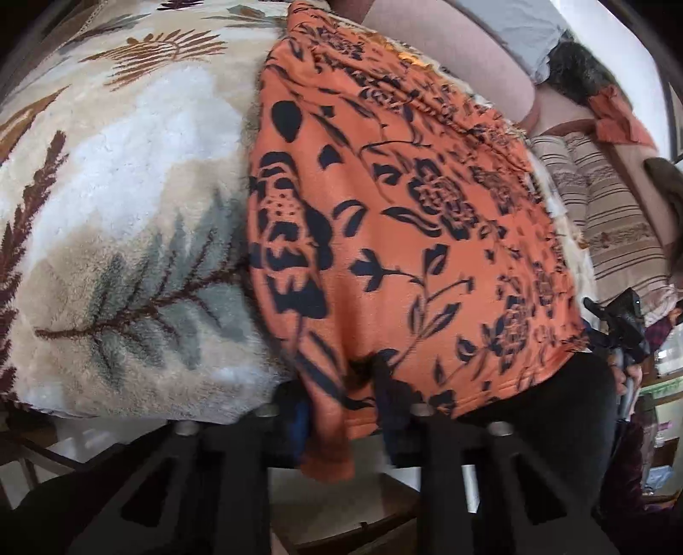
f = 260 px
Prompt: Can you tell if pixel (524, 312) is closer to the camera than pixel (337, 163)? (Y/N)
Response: N.

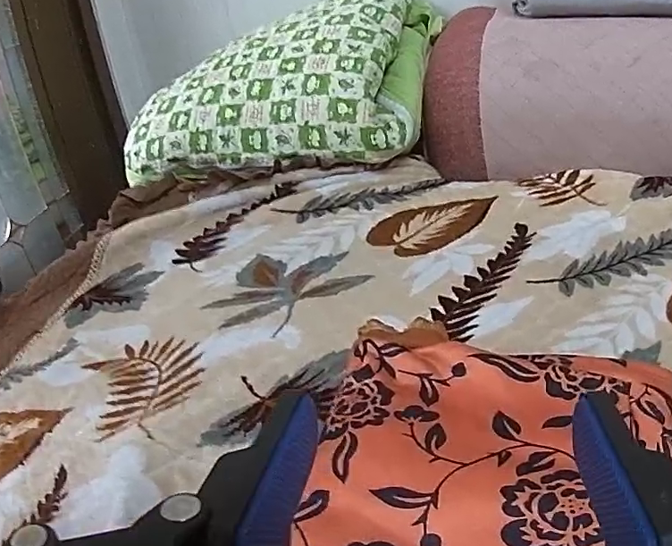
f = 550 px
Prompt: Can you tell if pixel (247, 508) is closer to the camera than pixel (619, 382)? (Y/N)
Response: Y.

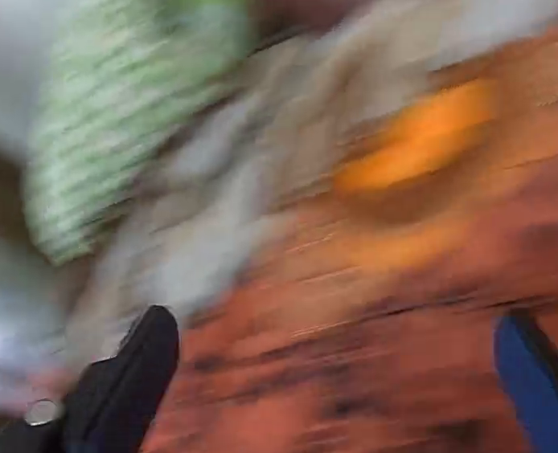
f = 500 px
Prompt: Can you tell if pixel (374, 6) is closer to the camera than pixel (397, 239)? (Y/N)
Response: N.

